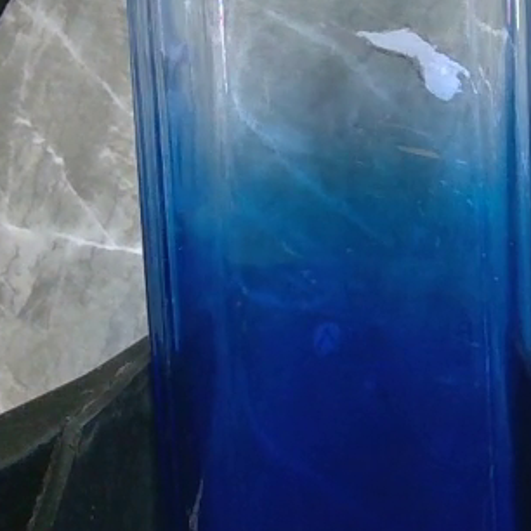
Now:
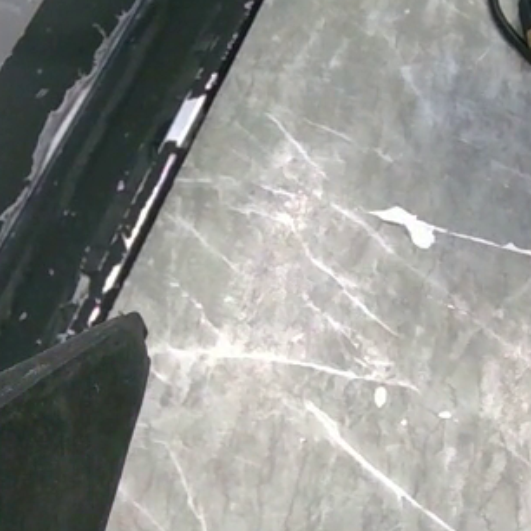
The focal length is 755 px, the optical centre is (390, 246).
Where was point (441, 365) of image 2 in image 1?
hidden
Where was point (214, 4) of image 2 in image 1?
out of view
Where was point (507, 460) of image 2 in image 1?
hidden
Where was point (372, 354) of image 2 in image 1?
hidden
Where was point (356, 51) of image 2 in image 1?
out of view
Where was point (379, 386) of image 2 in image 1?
hidden
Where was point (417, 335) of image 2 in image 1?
hidden
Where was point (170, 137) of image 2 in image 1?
out of view
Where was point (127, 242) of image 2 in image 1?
out of view
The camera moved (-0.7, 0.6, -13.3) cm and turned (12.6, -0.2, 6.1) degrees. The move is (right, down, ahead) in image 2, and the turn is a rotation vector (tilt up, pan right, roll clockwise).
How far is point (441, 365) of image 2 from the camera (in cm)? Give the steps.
Same point in image 1: hidden, so can't triangulate
Estimated depth ≈ 33.3 cm
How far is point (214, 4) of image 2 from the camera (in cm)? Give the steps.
Same point in image 1: out of view, so can't triangulate
Estimated depth ≈ 42.6 cm
